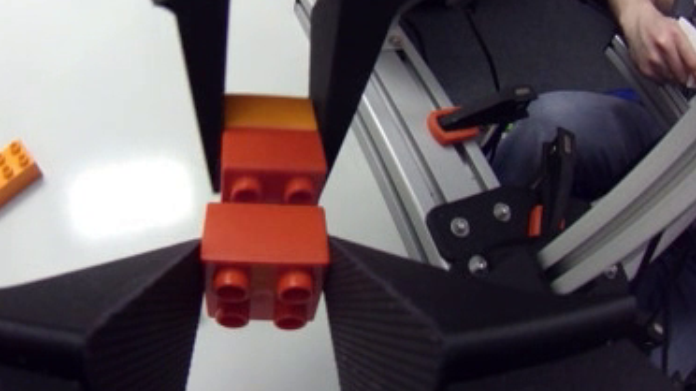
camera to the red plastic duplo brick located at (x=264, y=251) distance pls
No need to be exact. 10 centimeters, roughly.
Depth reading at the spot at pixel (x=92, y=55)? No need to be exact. Close to 34 centimeters.
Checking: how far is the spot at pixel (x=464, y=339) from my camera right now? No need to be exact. Looks like 4 centimeters.
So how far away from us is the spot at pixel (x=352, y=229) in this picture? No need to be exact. Roughly 31 centimeters from the viewpoint.
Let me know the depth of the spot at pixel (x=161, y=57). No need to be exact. Depth: 35 centimeters.
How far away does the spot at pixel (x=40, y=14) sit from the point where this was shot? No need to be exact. Somewhere near 35 centimeters.
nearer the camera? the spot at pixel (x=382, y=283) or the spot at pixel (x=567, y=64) The spot at pixel (x=382, y=283) is in front.
